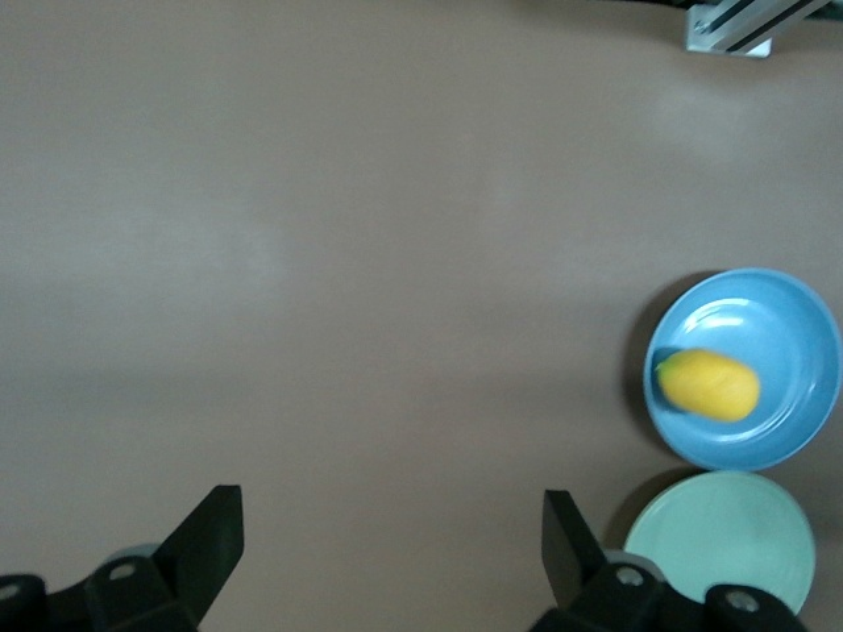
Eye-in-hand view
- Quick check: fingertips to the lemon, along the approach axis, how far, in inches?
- 11.1 in.
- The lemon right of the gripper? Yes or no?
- Yes.
